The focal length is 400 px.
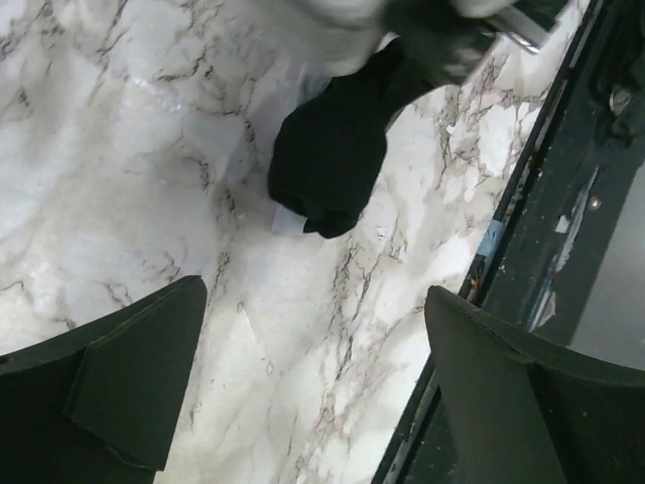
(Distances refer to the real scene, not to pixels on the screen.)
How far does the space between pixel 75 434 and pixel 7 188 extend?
153mm

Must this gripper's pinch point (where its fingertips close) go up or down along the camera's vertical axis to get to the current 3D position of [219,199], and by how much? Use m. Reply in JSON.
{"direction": "up", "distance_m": 0.045}

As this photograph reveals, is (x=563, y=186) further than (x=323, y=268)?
Yes

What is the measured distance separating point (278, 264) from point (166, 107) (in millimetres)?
104

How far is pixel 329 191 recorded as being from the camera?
187 mm

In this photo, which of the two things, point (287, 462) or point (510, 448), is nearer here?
point (510, 448)

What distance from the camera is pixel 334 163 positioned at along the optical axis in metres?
0.188

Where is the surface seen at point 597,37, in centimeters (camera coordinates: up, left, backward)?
(18.6, -24.3, -34.8)

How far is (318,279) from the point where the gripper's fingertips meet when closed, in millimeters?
100

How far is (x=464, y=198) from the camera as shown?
0.297 m

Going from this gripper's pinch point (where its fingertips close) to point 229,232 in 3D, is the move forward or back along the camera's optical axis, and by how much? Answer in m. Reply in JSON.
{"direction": "forward", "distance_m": 0.073}

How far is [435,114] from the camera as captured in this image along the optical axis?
279 millimetres

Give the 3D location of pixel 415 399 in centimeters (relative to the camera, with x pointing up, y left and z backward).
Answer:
(-11.5, -6.8, -29.5)

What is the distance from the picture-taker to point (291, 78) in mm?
230

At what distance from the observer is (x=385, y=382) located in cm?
28.0

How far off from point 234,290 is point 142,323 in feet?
0.417

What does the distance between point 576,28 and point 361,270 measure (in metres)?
0.293

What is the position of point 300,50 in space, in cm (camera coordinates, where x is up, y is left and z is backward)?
(4.1, 0.5, -8.3)

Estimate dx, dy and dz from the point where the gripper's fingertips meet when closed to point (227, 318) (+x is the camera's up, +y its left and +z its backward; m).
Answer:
(-0.022, 0.050, -0.076)

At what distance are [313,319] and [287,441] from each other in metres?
0.079

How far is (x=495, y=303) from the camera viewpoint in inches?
12.78

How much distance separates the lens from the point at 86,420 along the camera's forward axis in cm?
7.7

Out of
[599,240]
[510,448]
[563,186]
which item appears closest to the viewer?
[510,448]

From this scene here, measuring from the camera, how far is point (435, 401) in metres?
0.306

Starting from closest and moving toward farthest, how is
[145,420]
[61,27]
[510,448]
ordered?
[510,448], [145,420], [61,27]

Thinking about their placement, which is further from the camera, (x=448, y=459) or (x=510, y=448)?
(x=448, y=459)
